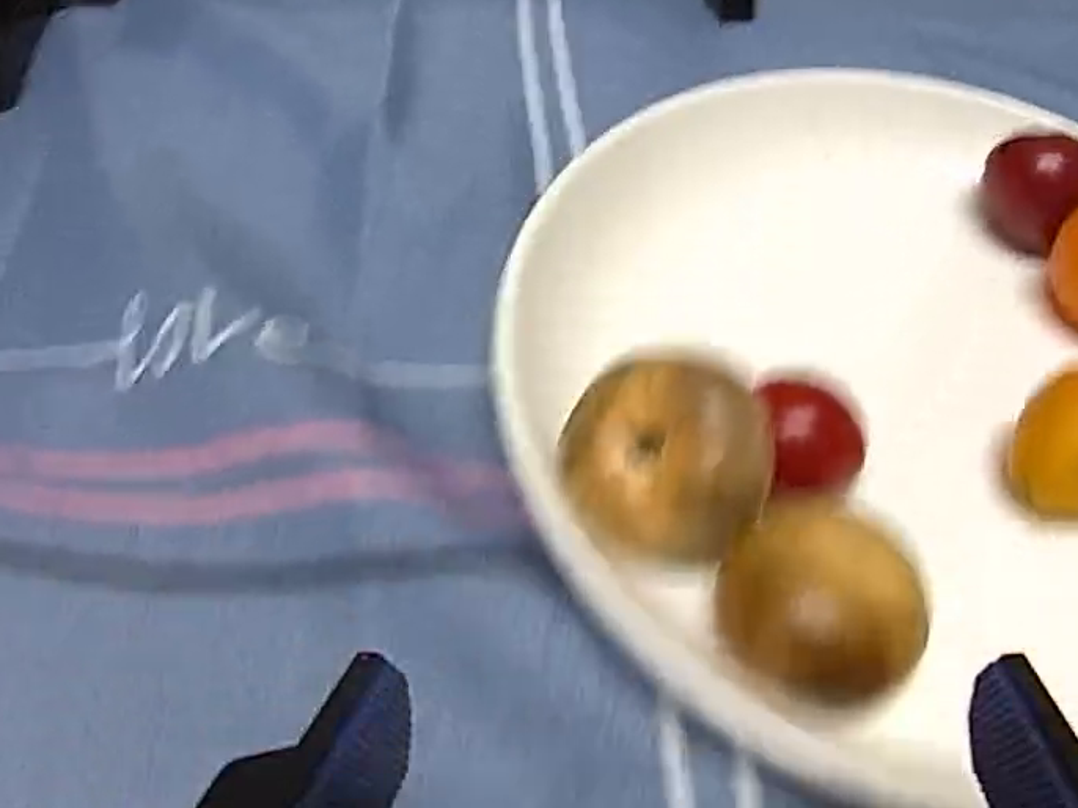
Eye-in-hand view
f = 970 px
Can you tell how far the plate is from the camera?
Answer:
29.9 cm
How wide is the brownish fruit at x=663, y=440 where the fingers would close on it?
Answer:
4.4 cm
